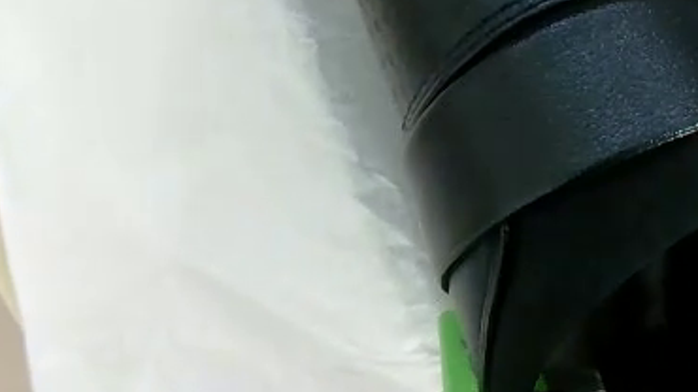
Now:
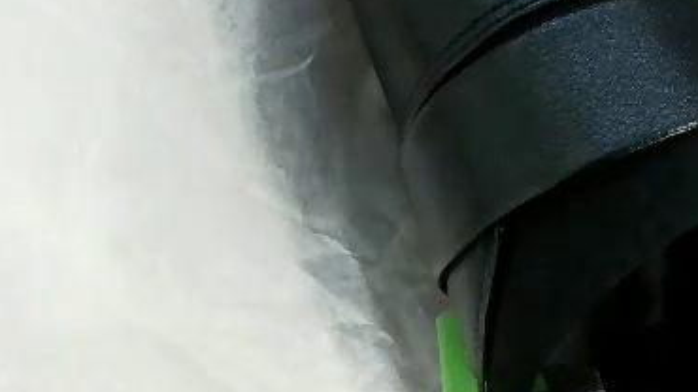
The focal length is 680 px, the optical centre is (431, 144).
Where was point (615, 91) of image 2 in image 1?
moved
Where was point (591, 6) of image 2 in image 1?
moved
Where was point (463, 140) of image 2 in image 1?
on the gripper
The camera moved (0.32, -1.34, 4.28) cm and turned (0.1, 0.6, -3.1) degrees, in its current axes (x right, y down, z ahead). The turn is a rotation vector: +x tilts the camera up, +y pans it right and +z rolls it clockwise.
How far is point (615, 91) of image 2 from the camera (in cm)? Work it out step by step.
In image 1: it moved, so can't triangulate
Depth by eye ≈ 9.2 cm
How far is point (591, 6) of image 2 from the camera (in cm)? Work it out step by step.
In image 1: it moved, so can't triangulate
Depth by eye ≈ 9.6 cm
